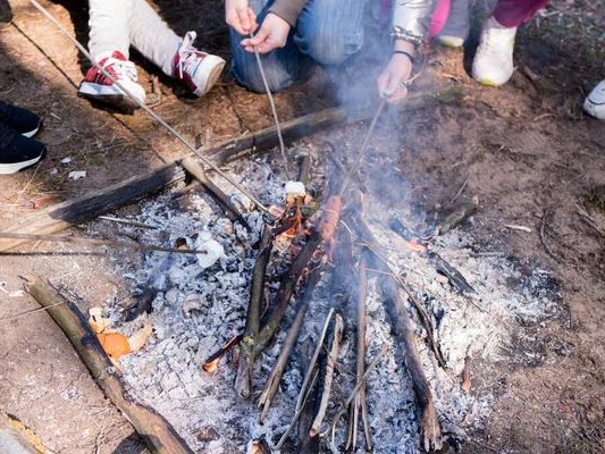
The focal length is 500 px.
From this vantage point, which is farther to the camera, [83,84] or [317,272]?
[83,84]

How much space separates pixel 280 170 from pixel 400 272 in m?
1.12

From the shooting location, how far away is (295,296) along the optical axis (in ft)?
8.67

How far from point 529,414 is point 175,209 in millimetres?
2241

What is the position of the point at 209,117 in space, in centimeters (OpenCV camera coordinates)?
(-68, -80, 366)

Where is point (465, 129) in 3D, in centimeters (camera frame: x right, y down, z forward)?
(127, -75, 382)

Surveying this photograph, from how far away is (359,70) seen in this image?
13.8ft

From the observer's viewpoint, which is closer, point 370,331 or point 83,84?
point 370,331

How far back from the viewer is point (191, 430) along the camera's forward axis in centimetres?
219

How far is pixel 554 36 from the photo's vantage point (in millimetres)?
4798

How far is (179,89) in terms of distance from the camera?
12.8ft

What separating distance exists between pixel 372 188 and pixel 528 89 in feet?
6.52

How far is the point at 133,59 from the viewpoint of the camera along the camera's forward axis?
412 centimetres

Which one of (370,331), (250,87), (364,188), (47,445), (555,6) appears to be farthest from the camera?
(555,6)

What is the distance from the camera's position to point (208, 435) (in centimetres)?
218

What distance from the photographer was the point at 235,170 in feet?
10.9

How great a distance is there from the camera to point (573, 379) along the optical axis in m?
2.48

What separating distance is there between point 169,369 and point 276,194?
1.30 m

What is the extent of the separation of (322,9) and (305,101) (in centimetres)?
67

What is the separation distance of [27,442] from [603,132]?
4338 mm

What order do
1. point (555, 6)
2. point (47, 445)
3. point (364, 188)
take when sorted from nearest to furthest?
1. point (47, 445)
2. point (364, 188)
3. point (555, 6)

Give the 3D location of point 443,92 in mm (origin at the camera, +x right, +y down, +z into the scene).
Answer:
(1137, -1086, 3989)
